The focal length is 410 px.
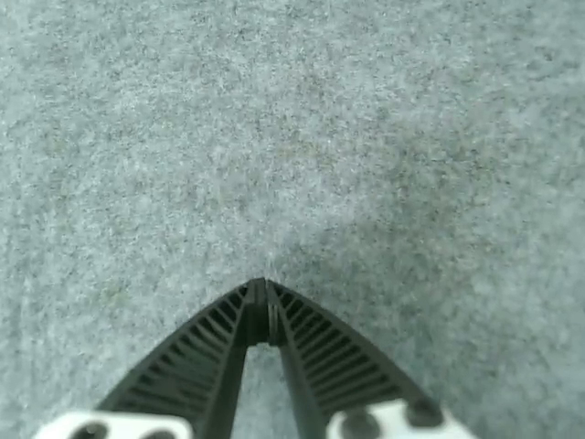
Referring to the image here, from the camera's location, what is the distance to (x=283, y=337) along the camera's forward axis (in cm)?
10.7

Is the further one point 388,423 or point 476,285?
point 476,285

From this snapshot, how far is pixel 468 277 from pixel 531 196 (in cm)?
4.4

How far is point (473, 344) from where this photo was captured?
148 mm

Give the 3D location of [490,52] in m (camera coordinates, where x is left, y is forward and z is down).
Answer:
(-0.093, 0.193, -0.078)

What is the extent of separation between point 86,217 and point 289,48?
123 mm

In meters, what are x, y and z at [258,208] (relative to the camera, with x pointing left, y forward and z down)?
(0.014, 0.174, -0.005)

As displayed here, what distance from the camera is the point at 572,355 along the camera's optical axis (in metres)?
0.144

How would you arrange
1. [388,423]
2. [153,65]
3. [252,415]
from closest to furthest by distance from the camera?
[388,423], [252,415], [153,65]

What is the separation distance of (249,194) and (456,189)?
0.086 metres

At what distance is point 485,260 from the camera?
159 millimetres

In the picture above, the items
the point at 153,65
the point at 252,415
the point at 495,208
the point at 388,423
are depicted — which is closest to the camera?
the point at 388,423

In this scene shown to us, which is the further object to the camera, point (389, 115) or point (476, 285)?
point (389, 115)

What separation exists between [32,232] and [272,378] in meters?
0.120

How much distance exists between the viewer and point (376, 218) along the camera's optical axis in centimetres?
16.8

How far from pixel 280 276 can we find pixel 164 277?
0.047m

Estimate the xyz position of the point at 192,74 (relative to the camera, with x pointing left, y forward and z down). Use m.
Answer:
(0.048, 0.203, -0.072)

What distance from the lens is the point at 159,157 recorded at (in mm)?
186

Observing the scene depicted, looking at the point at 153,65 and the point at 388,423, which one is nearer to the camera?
the point at 388,423

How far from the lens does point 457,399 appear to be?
0.142 metres

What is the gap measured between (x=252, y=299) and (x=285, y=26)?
0.493 ft

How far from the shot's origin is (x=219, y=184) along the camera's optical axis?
179mm

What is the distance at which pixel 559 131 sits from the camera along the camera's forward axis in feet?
0.576
